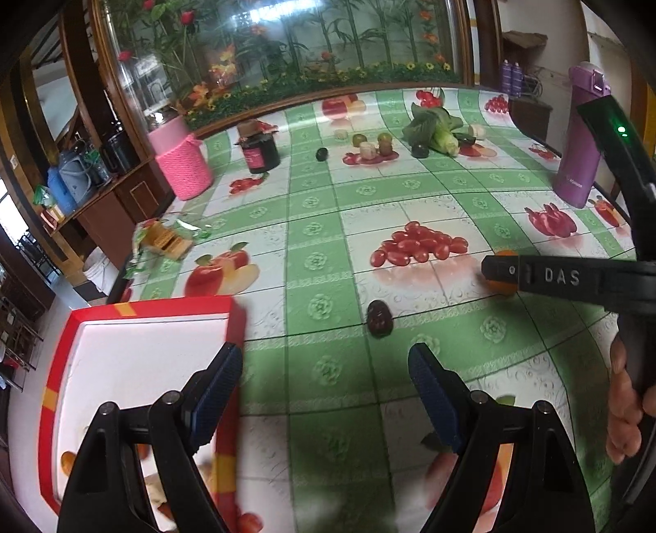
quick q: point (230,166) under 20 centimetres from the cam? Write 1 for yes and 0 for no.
0
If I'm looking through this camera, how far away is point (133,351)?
approx. 18.3 centimetres
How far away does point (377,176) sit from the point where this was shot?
approx. 30.5 centimetres
